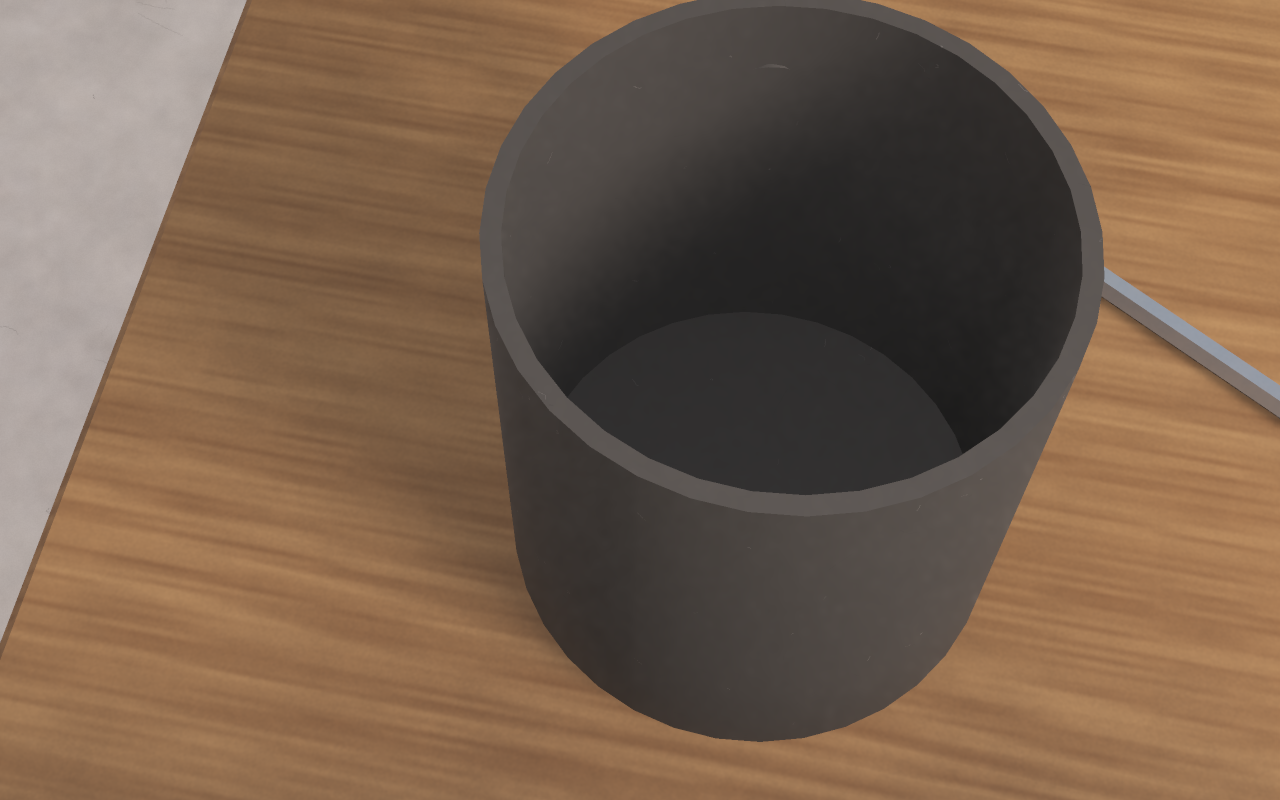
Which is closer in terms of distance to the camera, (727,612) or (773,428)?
(727,612)

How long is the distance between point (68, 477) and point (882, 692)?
0.15 meters

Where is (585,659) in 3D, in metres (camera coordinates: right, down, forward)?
(-0.009, 0.044, 0.318)

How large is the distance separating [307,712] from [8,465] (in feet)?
3.15

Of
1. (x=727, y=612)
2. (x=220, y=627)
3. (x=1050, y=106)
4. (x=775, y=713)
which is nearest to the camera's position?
(x=727, y=612)

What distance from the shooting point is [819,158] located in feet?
1.02

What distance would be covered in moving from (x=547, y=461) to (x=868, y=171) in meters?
0.08

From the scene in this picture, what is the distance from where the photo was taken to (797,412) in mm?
346

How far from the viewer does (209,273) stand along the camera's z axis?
36.4 centimetres

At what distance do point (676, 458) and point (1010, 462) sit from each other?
10.2 cm

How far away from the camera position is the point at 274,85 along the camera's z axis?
0.39 m

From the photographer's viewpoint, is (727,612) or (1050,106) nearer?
(727,612)

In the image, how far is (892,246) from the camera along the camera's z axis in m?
0.32

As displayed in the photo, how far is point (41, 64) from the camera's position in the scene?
1.37 m

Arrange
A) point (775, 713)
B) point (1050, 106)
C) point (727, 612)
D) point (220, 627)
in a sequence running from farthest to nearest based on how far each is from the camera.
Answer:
point (1050, 106) → point (220, 627) → point (775, 713) → point (727, 612)

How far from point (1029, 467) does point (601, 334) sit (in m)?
0.10

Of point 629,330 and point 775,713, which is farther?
point 629,330

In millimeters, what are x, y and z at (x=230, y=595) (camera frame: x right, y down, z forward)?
(-73, 35, 332)

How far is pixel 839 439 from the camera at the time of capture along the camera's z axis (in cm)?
34.3

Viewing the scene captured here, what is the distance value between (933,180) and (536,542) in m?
0.09

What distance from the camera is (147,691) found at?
0.32 metres

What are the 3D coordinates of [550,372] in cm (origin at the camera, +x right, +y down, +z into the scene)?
(-1.6, -0.5, 32.9)

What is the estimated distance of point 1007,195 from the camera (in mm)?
285
